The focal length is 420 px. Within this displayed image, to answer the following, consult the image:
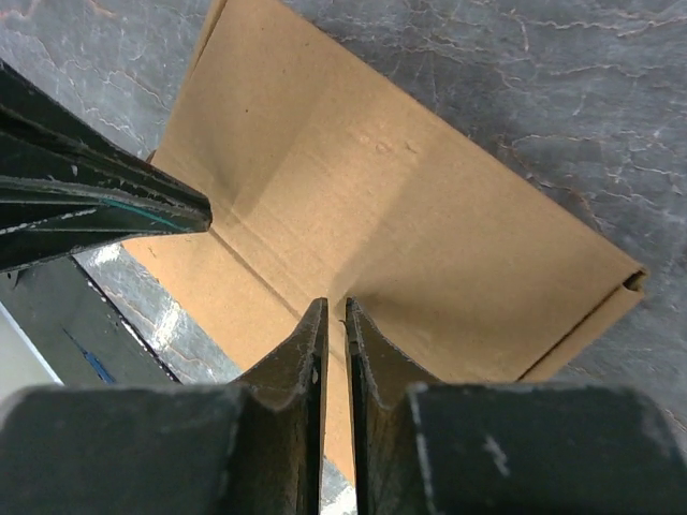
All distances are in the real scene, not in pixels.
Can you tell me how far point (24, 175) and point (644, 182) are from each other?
0.658 ft

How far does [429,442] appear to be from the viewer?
0.034 meters

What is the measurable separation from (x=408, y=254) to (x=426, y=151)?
35 millimetres

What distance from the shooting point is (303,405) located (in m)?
0.069

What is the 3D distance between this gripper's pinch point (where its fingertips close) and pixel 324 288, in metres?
0.016

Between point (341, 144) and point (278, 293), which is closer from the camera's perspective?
point (341, 144)

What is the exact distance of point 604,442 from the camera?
0.031 metres

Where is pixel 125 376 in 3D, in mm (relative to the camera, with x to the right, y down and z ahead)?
(-173, 94, 332)

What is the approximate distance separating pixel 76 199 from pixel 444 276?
0.122 meters

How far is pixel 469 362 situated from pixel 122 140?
0.864ft

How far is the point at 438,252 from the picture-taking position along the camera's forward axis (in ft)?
0.463

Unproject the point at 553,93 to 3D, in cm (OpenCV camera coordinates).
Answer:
(8.2, -6.4, 16.1)

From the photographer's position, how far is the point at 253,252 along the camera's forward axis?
0.570 ft

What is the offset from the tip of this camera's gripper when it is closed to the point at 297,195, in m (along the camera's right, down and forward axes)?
(-0.014, -0.042, 0.012)

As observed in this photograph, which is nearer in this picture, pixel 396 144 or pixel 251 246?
pixel 396 144

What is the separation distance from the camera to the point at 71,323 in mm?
353

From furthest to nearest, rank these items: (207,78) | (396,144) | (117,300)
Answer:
(117,300) > (207,78) > (396,144)

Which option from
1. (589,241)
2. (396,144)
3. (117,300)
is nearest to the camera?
(589,241)

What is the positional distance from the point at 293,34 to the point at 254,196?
62 mm

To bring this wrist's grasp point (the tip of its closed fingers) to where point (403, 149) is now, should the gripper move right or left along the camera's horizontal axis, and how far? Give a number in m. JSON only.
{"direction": "right", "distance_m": 0.023}

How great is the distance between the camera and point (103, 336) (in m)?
0.335

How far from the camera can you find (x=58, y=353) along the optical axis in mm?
370

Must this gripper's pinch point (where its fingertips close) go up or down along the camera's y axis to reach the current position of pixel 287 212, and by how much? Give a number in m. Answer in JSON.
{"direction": "up", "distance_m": 0.036}

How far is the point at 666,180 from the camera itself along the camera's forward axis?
15.0 centimetres

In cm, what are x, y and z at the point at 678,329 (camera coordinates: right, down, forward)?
(12.7, 2.7, 15.6)

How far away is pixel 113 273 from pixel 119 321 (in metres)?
0.038
